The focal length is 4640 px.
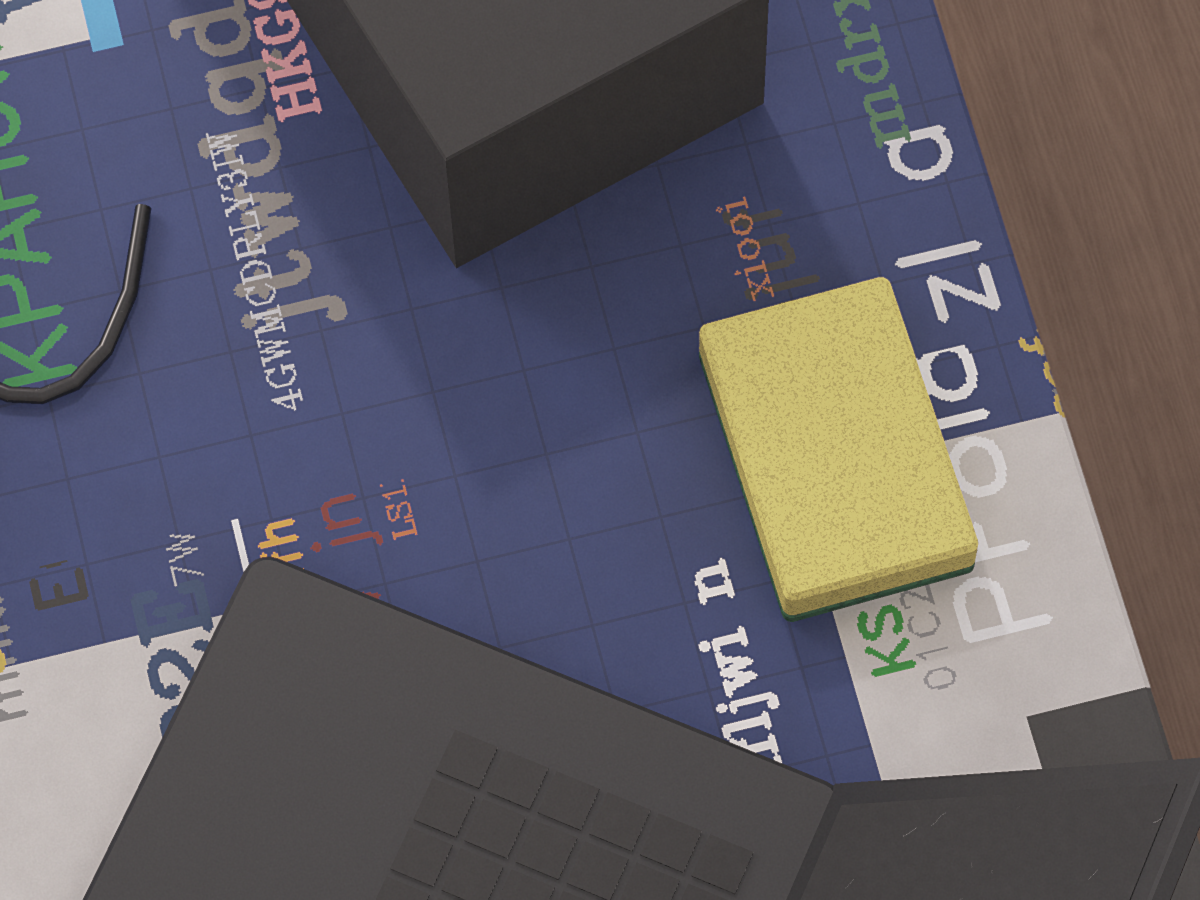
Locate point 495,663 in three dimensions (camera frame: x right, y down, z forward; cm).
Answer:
(-3.6, 7.4, 160.3)

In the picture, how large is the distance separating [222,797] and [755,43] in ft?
1.070

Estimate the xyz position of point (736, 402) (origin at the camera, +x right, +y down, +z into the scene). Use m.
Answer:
(0.048, -0.017, 1.625)

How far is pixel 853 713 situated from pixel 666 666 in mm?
67

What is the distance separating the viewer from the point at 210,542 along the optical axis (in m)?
1.634

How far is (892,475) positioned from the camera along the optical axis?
161.4 cm

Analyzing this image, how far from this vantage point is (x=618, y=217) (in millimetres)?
1679

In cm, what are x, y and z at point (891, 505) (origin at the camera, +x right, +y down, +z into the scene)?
(10.1, 1.9, 161.0)

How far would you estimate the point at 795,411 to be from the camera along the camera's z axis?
1624 mm

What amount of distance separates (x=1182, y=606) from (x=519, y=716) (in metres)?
0.888

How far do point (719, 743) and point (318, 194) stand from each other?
10.15 inches

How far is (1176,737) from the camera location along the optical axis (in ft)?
7.850

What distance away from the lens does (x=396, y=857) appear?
1.577 meters

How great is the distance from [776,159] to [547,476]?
149 mm

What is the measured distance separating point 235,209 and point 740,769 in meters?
0.283

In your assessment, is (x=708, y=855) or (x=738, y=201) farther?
(x=738, y=201)

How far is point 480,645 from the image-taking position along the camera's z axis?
5.269 feet

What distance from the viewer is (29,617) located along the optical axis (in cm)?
162.5

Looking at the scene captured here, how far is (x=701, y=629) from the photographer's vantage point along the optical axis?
63.78 inches
